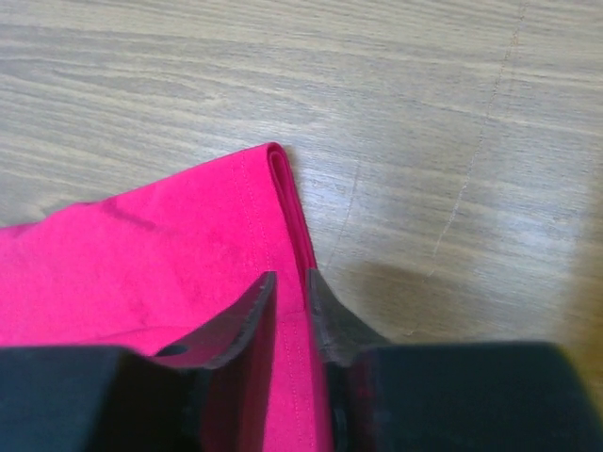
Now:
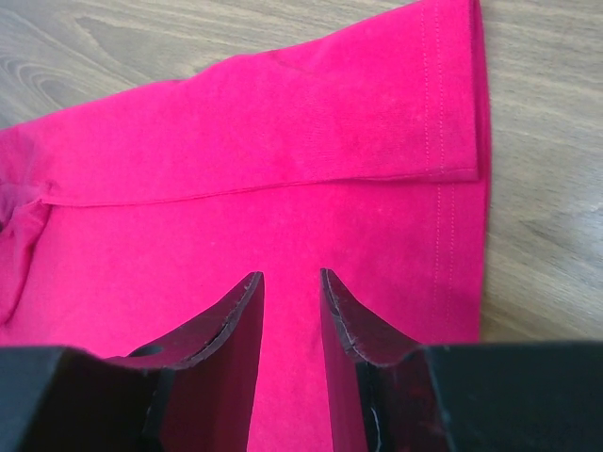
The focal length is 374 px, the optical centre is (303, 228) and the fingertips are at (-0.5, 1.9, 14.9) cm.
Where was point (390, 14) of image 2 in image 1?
[207, 166]
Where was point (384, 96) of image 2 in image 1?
[217, 244]
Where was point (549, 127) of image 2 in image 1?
[361, 261]
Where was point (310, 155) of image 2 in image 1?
[161, 302]
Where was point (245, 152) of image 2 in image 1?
[101, 300]
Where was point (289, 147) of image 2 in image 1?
[141, 295]
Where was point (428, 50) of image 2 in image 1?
[245, 201]
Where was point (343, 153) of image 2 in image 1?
[189, 302]
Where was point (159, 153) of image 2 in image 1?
[18, 303]
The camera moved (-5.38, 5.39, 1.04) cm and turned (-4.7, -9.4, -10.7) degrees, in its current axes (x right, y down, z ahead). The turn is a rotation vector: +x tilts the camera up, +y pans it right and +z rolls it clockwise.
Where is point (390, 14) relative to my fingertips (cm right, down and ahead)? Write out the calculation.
In image 1: (207, 166)
Lens distortion: small
Without the rotation = (207, 166) rotated by (4.7, 9.4, 10.7) degrees = (285, 125)
Disparity in y = 125 - 14 = 111 px
Pixels from centre = 125 - 228 = -103 px
Depth = (focal length * move down - pixels from centre * move ahead) / disparity = (374 * 5.39 - (-103) * 1.04) / 111 = (2015.86 - (-107.12)) / 111 = 2122.98 / 111 = 19.1 cm
Right of the camera: about 4.5 cm
Down from the camera: about -11.1 cm
From the fingertips = (right, down, depth) - fingertips = (4.5, -11.1, 19.1) - (-0.5, 1.9, 14.9) = (5.0, -13.0, 4.2) cm
Is that point where the fingertips would close? no
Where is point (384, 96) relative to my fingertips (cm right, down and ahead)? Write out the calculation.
In image 1: (217, 244)
Lens distortion: small
Without the rotation = (217, 244) rotated by (4.7, 9.4, 10.7) degrees = (281, 203)
Disparity in y = 203 - 96 = 107 px
Pixels from centre = 203 - 228 = -25 px
Depth = (focal length * move down - pixels from centre * move ahead) / disparity = (374 * 5.39 - (-25) * 1.04) / 107 = (2015.86 - (-26)) / 107 = 2041.86 / 107 = 19.1 cm
Right of the camera = (x - centre x) * depth / focal length = (384 - 303) * 19.1 / 374 = 4.1 cm
Down from the camera = (y - centre y) * depth / focal length = (96 - 228) * 19.1 / 374 = -6.7 cm
From the fingertips = (right, down, depth) - fingertips = (4.1, -6.7, 19.1) - (-0.5, 1.9, 14.9) = (4.6, -8.6, 4.2) cm
Is that point where the fingertips would close? no
